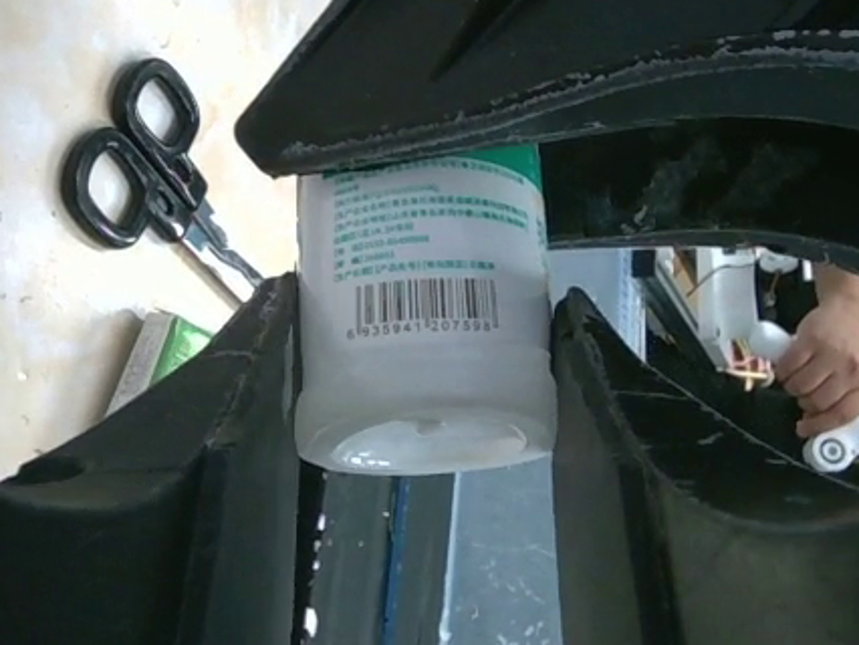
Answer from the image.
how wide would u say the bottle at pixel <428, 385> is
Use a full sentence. The estimated width of the bottle at pixel <428, 385> is 3.5 centimeters.
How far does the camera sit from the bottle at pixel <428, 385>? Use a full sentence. By my estimate, the bottle at pixel <428, 385> is 11.4 centimeters from the camera.
